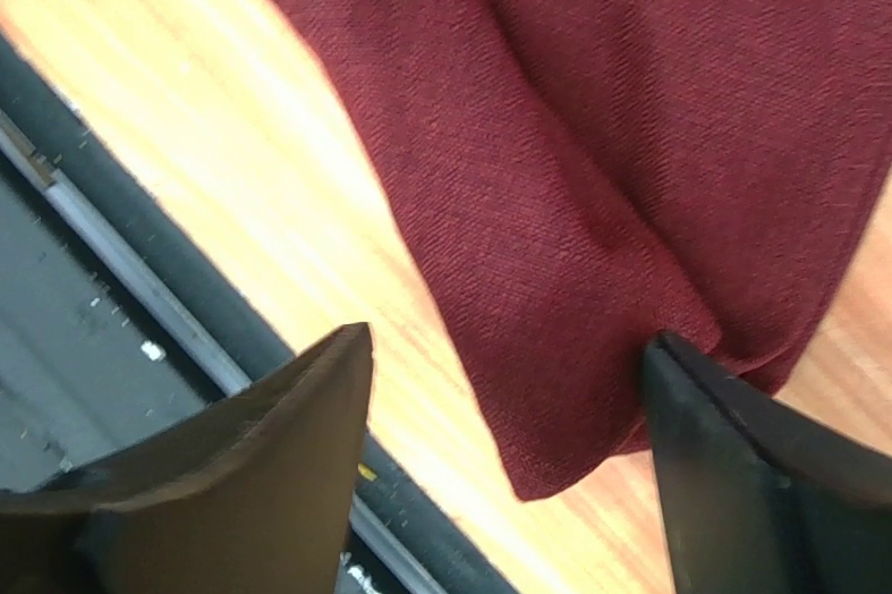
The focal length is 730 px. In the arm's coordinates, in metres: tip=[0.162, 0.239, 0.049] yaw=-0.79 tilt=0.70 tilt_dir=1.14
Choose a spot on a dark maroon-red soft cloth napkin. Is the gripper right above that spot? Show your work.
Dark maroon-red soft cloth napkin: pixel (629, 76)
Spot straight below the gripper: (503, 343)
Gap right in the image ~ 0.020 m
Gap up in the image ~ 0.052 m
Image right, in the arm's axes = (cos(yaw), sin(yaw)) = (cos(-0.79), sin(-0.79)) = (0.704, -0.710)
Image up, in the arm's axes = (-sin(yaw), cos(yaw)) = (0.710, 0.704)
Move = gap right * image right + gap up * image up = 0.020 * (0.704, -0.710) + 0.052 * (0.710, 0.704) = (0.051, 0.022) m
Target = tip + move = (0.162, 0.239) + (0.051, 0.022) = (0.213, 0.261) m
Length of the move = sqrt(0.051**2 + 0.022**2) = 0.056 m
Lined up (within 0.02 m)? 0.056 >= 0.02, so no
